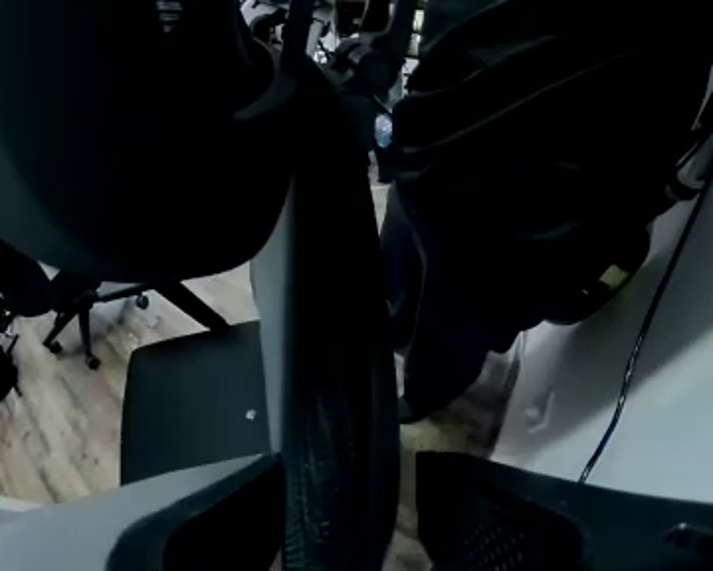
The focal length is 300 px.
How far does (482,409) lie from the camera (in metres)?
0.950

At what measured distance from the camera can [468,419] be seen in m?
0.937

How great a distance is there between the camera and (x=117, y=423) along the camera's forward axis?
0.961 metres

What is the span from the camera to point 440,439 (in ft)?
2.965

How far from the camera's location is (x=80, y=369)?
1.108 meters

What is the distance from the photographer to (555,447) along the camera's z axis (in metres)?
0.463

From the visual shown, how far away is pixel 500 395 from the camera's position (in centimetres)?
96.4

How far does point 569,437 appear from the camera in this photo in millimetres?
436

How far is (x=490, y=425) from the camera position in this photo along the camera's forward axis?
90.9 centimetres
